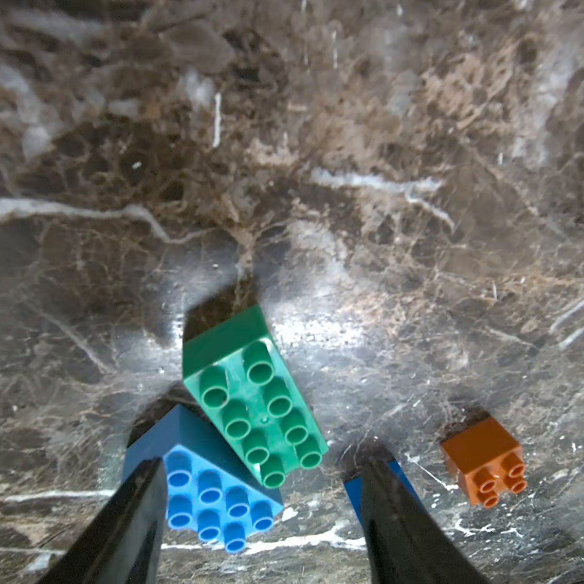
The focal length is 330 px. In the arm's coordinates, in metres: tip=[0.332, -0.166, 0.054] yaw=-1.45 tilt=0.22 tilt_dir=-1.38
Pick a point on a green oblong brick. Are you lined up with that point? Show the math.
Green oblong brick: at (253, 405)
Going straight down, the gripper lands at: (248, 423)
Error right in the picture ≈ 0.003 m
Error up in the picture ≈ 0.005 m
Picture right, in the arm's axes = (cos(yaw), sin(yaw)) = (cos(-1.45), sin(-1.45)) = (0.121, -0.993)
Picture up, in the arm's axes = (-sin(yaw), cos(yaw)) = (0.993, 0.121)
Move = error right * picture right + error up * picture up = 0.003 * (0.121, -0.993) + 0.005 * (0.993, 0.121) = (0.005, -0.002) m
New position = tip + move = (0.332, -0.166) + (0.005, -0.002) = (0.337, -0.168) m
Distance to move = sqrt(0.005^2 + (-0.002)^2) = 0.005 m
Lined up (within 0.02 m)? 0.005 < 0.02, so yes
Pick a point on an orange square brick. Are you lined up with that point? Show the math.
Orange square brick: at (484, 461)
Going straight down, the gripper lands at: (248, 423)
Error right in the picture ≈ 0.122 m
Error up in the picture ≈ -0.059 m
Picture right, in the arm's axes = (cos(yaw), sin(yaw)) = (cos(-1.45), sin(-1.45)) = (0.121, -0.993)
Picture up, in the arm's axes = (-sin(yaw), cos(yaw)) = (0.993, 0.121)
Move = error right * picture right + error up * picture up = 0.122 * (0.121, -0.993) + (-0.059) * (0.993, 0.121) = (-0.044, -0.128) m
New position = tip + move = (0.332, -0.166) + (-0.044, -0.128) = (0.288, -0.294) m
Distance to move = sqrt((-0.044)^2 + (-0.128)^2) = 0.135 m
Lined up (within 0.02 m)? 0.135 >= 0.02, so no
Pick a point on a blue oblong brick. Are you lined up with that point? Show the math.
Blue oblong brick: at (217, 500)
Going straight down, the gripper lands at: (248, 423)
Error right in the picture ≈ -0.012 m
Error up in the picture ≈ -0.035 m
Picture right, in the arm's axes = (cos(yaw), sin(yaw)) = (cos(-1.45), sin(-1.45)) = (0.121, -0.993)
Picture up, in the arm's axes = (-sin(yaw), cos(yaw)) = (0.993, 0.121)
Move = error right * picture right + error up * picture up = -0.012 * (0.121, -0.993) + (-0.035) * (0.993, 0.121) = (-0.036, 0.008) m
New position = tip + move = (0.332, -0.166) + (-0.036, 0.008) = (0.296, -0.158) m
Distance to move = sqrt((-0.036)^2 + 0.008^2) = 0.037 m
Lined up (within 0.02 m)? 0.037 >= 0.02, so no
